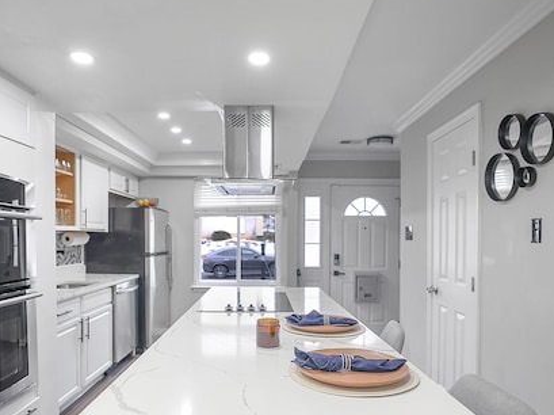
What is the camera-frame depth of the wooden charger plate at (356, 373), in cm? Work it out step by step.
Edge pixels: (297, 368), (408, 368)
True size across the view ~ 31.1 cm
Apparent size = 408 - 297 = 111 px
Focal length ~ 390 px
Depth = focal length * true size / apparent size = 390 * 31.1 / 111 = 109.3 cm
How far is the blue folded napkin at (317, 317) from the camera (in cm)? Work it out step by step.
Edge pixels: (286, 319), (356, 320)
True size across the view ~ 32.3 cm
Apparent size = sqrt((356 - 286)**2 + (320 - 319)**2) = 70 px
Depth = focal length * true size / apparent size = 390 * 32.3 / 70 = 180.0 cm
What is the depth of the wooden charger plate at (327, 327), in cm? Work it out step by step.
Edge pixels: (287, 327), (360, 328)
True size across the view ~ 32.1 cm
Apparent size = sqrt((360 - 287)**2 + (328 - 327)**2) = 73 px
Depth = focal length * true size / apparent size = 390 * 32.1 / 73 = 171.5 cm
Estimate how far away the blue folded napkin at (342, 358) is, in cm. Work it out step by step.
Edge pixels: (293, 355), (403, 365)
True size across the view ~ 32.3 cm
Apparent size = sqrt((403 - 293)**2 + (365 - 355)**2) = 110 px
Depth = focal length * true size / apparent size = 390 * 32.3 / 110 = 114.5 cm
